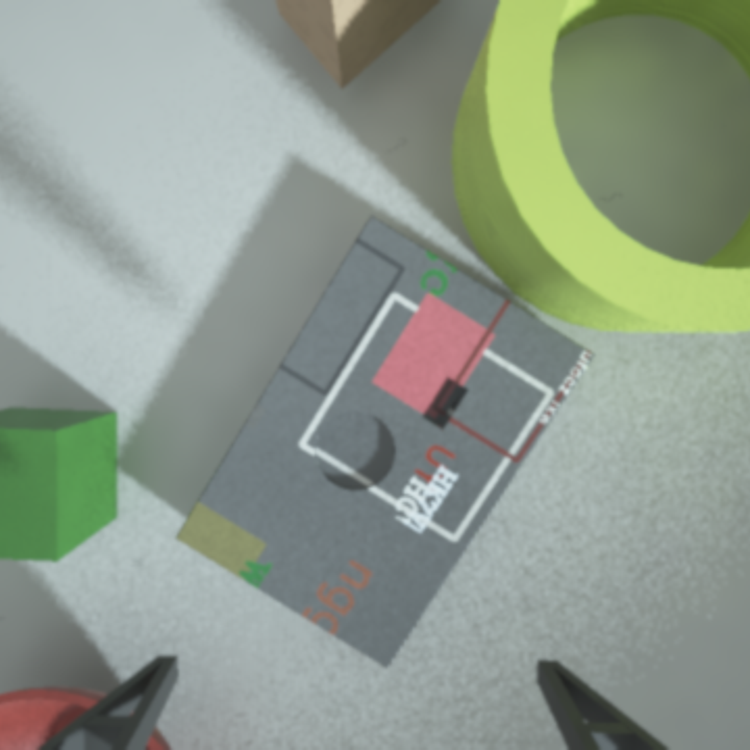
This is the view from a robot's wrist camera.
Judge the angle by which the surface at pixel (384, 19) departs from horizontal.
about 90 degrees
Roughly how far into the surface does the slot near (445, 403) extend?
about 0.009 meters
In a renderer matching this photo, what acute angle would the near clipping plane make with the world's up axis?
about 86 degrees
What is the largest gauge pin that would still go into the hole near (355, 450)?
about 0.022 meters
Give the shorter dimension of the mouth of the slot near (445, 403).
about 0.007 meters
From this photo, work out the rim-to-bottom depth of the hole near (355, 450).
about 0.003 meters
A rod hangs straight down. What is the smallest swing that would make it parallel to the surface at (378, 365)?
about 90 degrees
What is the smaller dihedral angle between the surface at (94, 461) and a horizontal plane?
about 90 degrees
